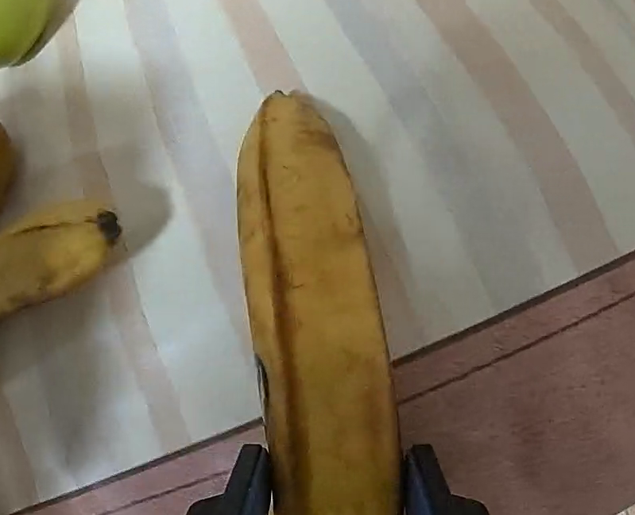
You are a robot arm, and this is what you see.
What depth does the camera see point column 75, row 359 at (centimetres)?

Around 14.7 centimetres.

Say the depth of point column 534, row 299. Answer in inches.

The camera is 4.8 inches from point column 534, row 299.

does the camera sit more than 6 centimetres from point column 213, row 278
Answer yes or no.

yes

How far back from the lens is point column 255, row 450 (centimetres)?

10.7 centimetres, roughly.

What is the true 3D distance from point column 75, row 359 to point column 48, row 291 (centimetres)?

They're about 2.8 centimetres apart.

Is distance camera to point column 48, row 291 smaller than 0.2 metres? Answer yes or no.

yes

